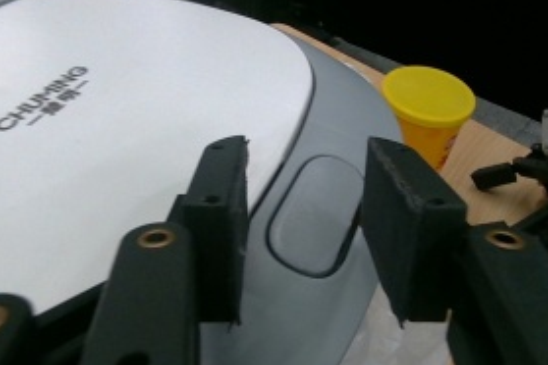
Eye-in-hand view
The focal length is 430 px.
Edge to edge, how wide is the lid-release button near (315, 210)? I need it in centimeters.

I'd estimate 2.0 cm.

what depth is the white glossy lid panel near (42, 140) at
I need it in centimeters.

Somewhere near 12.8 cm.

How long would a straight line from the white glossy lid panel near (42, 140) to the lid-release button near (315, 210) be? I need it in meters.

0.085 m or so.

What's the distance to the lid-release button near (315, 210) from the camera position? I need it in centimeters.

Its depth is about 11.8 cm.

